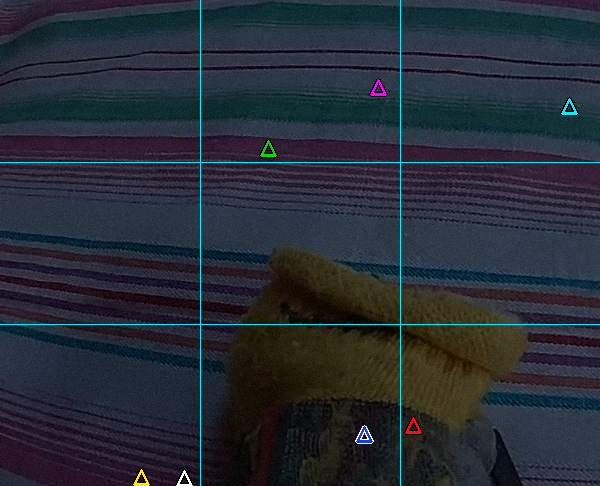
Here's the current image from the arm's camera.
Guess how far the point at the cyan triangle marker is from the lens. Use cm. 15.6
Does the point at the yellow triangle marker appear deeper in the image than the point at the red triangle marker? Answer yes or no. Yes
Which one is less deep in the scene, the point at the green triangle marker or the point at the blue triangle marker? point at the blue triangle marker
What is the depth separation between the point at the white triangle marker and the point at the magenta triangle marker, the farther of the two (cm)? 4.5
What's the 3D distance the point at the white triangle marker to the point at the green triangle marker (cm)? 9.5
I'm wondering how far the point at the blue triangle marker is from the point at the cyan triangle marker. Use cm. 12.3
